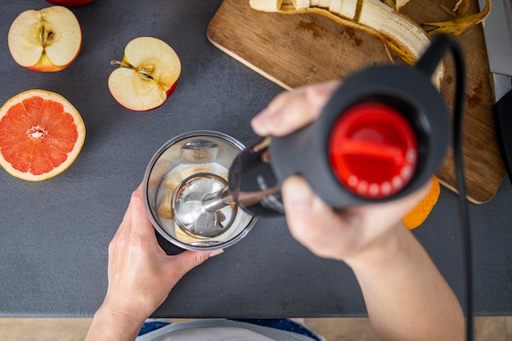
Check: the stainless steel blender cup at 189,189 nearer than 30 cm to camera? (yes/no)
no

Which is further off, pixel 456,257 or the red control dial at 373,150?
Probably pixel 456,257.

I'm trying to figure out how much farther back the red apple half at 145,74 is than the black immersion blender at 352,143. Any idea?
21.7 cm, approximately.

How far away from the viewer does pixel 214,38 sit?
I'd say 60.6 cm.

